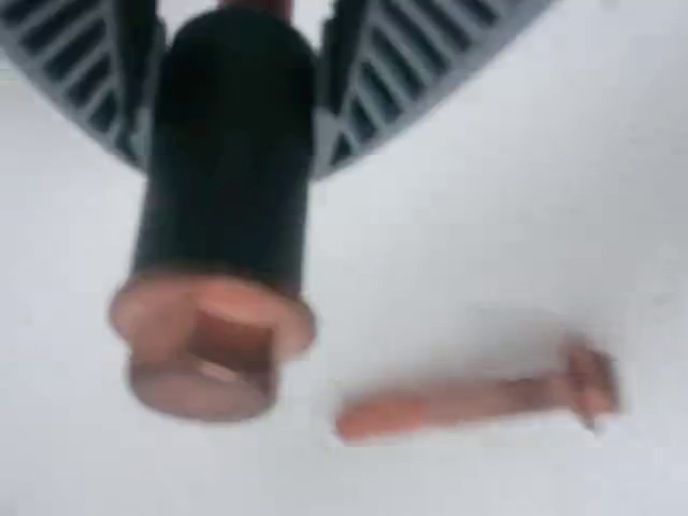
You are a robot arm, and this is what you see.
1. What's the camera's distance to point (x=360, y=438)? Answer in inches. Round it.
8 inches
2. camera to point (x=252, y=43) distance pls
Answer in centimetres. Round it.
12 centimetres
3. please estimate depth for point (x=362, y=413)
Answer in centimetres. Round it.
22 centimetres
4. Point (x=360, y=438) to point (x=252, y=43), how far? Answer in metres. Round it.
0.16 metres
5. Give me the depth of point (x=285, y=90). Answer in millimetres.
119 millimetres
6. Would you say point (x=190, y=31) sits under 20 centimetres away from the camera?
yes
